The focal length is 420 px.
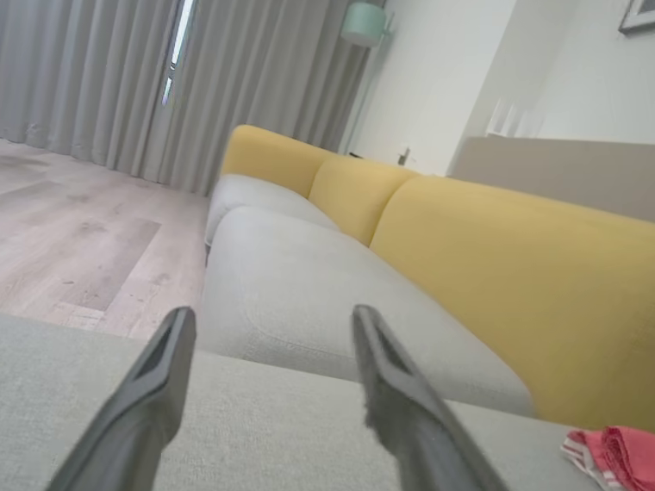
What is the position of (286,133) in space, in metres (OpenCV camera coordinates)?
(-0.361, -0.951, 3.691)

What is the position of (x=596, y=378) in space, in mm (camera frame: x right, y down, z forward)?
(452, 226, 744)

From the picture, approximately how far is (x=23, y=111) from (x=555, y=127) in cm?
359.0

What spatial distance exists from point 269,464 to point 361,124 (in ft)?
10.973

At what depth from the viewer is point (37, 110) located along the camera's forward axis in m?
3.146

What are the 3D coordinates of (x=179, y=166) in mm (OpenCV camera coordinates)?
(-1258, -675, 3528)

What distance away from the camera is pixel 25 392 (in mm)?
258

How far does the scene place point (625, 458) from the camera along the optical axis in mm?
399

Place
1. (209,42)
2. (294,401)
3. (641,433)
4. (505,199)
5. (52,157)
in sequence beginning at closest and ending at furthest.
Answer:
(294,401)
(641,433)
(505,199)
(52,157)
(209,42)

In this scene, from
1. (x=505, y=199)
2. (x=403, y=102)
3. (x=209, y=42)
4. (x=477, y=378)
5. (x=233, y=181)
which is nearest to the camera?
(x=477, y=378)

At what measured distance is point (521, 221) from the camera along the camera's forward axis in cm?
104.1

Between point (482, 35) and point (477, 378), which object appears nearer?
point (477, 378)

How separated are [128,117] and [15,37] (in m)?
0.981

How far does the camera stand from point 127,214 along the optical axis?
2218 mm

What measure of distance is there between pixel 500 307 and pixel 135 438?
3.333ft

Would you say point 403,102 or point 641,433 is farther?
point 403,102

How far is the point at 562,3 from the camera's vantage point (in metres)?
1.950

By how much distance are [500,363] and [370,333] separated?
0.797m

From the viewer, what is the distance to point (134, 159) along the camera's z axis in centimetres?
342.4

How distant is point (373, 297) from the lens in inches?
33.84

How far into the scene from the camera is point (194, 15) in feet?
10.864

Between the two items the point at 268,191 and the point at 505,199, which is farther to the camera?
the point at 268,191

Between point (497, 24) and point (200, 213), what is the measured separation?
6.504 feet
